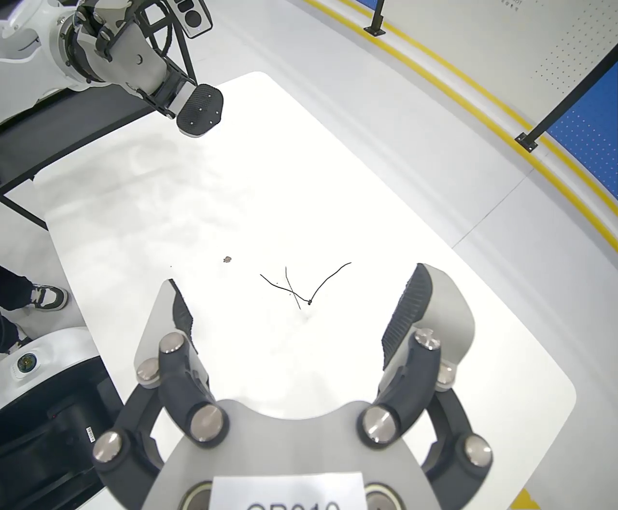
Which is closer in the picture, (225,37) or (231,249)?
(231,249)

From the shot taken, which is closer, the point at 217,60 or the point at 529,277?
the point at 529,277

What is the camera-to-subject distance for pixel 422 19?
1.330m

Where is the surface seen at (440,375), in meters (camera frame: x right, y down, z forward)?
(0.044, 0.040, 0.074)

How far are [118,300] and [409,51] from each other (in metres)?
2.064

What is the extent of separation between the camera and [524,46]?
3.460 feet

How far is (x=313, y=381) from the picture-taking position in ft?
1.121

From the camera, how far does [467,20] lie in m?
1.164

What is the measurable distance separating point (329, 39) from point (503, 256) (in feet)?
5.759

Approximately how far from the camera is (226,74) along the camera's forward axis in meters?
1.362

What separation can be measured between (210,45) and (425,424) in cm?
213.8

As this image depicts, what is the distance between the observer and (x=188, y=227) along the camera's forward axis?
0.422 m

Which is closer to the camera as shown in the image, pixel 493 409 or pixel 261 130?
pixel 493 409

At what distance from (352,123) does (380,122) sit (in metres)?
0.164

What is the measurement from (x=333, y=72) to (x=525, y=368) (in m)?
1.691

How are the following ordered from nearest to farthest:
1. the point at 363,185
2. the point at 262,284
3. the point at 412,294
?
the point at 412,294 < the point at 262,284 < the point at 363,185

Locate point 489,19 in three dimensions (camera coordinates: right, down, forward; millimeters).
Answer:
(1004, -1248, 1086)

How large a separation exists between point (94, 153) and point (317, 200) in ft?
1.563

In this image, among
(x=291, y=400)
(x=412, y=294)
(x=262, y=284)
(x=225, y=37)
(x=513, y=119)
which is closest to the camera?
(x=412, y=294)

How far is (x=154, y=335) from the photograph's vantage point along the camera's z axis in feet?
0.279

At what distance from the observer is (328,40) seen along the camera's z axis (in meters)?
1.543

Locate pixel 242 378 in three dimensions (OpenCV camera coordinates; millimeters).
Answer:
(-88, 184, 337)

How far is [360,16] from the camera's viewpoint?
5.230 feet
